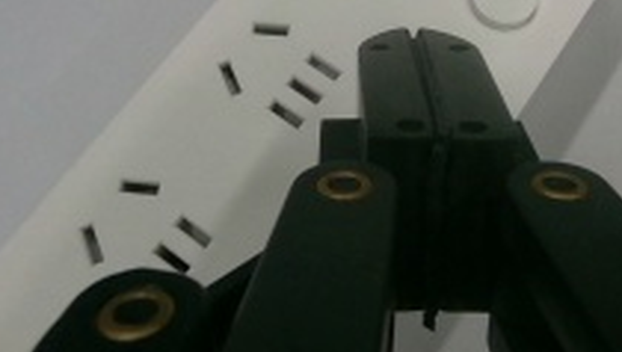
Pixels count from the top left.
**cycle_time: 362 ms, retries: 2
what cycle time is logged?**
362 ms

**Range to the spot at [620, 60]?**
Around 16.1 cm

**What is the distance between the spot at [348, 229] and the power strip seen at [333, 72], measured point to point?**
Around 7.4 cm

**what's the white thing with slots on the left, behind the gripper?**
a white power strip

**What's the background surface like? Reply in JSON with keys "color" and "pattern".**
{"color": "grey", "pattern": "plain"}

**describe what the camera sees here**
A black gripper with brass-coloured rings at its joints is in front of a white power strip, against a plain grey background.

